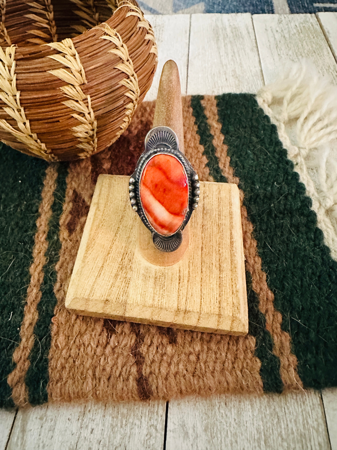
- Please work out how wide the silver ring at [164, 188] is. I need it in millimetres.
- Roughly 27 millimeters.
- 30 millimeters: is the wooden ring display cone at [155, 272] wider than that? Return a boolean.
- True
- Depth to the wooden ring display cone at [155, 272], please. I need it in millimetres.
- Roughly 203 millimeters.
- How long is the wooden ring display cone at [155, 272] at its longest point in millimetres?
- Roughly 111 millimeters.
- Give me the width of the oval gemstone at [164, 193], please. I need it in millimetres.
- Roughly 18 millimeters.
